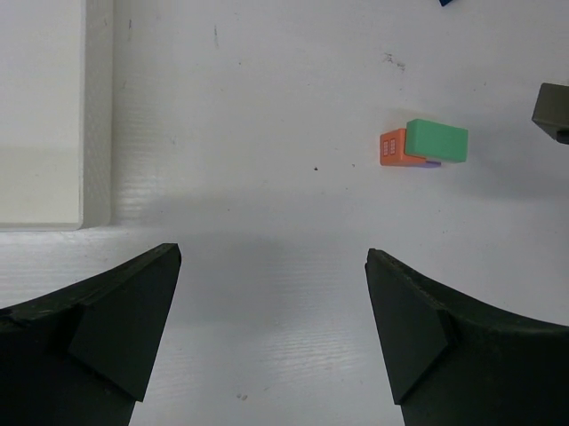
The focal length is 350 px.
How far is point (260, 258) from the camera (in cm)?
29.2
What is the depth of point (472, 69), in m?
0.38
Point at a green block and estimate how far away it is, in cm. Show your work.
Position in the image: (436, 141)
Edge pixels: (433, 159), (440, 123)
Size in the image = √((440 - 433)² + (159 - 123)²) = 37 px
Physical size ≈ 3.2 cm
Depth = focal length · physical size / size in the image = 350 · 3.2 / 37 = 30.3 cm
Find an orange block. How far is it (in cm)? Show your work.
Position in the image: (392, 142)
Edge pixels: (403, 129), (403, 165)
Size in the image = 165 - 129 = 36 px
Physical size ≈ 3.2 cm
Depth = focal length · physical size / size in the image = 350 · 3.2 / 36 = 31.1 cm
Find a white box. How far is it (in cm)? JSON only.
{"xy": [56, 43], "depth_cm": 24.0}
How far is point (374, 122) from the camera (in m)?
0.33
